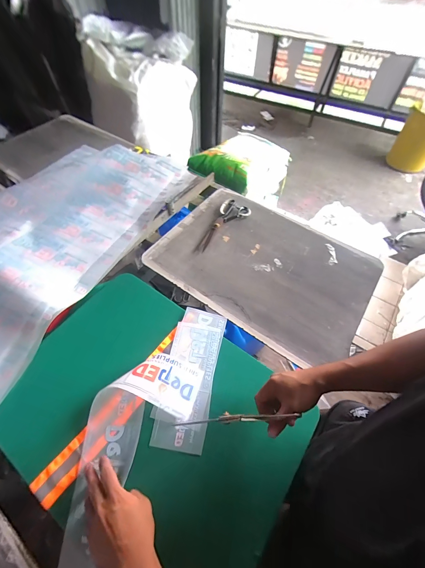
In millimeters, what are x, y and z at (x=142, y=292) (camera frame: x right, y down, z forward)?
(-177, 21, 633)

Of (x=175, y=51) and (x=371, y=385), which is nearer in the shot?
(x=371, y=385)

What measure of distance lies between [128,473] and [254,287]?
0.46 m

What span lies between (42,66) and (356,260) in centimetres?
219.5

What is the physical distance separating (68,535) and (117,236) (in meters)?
0.62

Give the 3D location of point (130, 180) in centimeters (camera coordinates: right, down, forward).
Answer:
(-27.0, -33.9, 82.6)

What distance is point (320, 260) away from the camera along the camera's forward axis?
70.6 centimetres

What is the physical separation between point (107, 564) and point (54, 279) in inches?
21.26

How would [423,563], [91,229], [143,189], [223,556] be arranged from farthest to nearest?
1. [143,189]
2. [91,229]
3. [223,556]
4. [423,563]

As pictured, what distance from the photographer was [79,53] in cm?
143.3

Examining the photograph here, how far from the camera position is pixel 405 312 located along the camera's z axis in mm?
1475

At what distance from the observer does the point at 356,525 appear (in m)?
0.27

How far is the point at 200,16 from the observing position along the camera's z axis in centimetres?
145.1

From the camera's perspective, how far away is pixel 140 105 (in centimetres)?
161.2

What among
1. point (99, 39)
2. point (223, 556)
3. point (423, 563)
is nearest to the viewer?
point (423, 563)

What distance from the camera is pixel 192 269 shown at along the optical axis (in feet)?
2.23

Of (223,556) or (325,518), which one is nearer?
(325,518)

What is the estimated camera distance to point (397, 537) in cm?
22.2

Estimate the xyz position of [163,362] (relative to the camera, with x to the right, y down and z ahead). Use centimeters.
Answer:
(-9.7, 15.7, 50.2)

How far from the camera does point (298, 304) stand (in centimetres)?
62.2

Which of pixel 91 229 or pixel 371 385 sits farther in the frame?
pixel 91 229

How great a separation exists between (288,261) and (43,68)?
207.7 cm

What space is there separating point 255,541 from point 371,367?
32.2cm
